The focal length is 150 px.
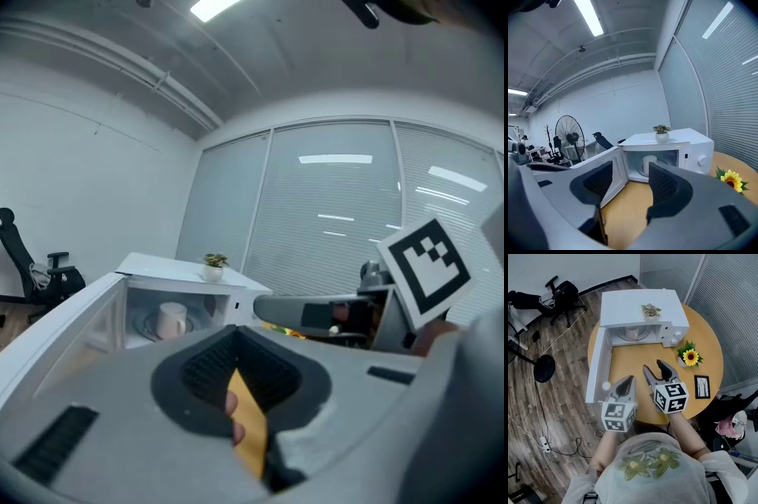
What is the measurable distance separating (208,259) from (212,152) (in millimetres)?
2009

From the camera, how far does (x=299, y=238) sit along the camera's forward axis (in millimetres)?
1082

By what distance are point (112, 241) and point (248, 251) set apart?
1533 millimetres

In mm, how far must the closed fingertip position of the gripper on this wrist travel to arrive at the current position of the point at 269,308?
40

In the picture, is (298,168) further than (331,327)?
Yes

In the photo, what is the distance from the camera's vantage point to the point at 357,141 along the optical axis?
0.892m

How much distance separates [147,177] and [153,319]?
1836 mm

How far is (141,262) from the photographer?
37.6 cm

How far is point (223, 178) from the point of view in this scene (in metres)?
1.572

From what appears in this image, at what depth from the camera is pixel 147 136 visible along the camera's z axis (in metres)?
1.337

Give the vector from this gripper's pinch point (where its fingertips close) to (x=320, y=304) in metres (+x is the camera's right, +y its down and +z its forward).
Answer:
(0.058, -0.010, 0.003)

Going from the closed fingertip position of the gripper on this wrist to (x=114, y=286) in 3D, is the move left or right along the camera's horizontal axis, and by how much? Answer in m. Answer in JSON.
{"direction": "left", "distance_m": 0.237}

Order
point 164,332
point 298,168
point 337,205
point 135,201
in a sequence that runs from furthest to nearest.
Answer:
1. point 135,201
2. point 298,168
3. point 337,205
4. point 164,332

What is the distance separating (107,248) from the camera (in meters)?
1.217

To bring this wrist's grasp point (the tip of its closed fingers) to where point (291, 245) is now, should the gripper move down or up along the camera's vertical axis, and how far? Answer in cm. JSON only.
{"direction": "up", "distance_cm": 10.1}

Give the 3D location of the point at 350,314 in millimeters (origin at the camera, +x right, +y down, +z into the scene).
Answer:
(77, 48, 101)

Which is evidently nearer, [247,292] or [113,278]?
[113,278]

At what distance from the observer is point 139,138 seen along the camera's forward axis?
4.116 feet

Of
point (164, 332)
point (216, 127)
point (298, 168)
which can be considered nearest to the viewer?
point (164, 332)

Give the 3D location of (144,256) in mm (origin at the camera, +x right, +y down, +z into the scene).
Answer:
(-395, 17, 466)

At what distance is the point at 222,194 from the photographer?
1.555 meters

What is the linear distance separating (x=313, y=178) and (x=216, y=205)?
1.022 m

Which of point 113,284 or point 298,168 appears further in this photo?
point 298,168

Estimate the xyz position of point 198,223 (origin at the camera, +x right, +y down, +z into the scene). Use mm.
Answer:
(-645, -342, 1703)

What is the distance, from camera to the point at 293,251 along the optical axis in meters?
1.096

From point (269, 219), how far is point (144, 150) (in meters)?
1.786

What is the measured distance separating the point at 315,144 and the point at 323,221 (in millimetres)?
703
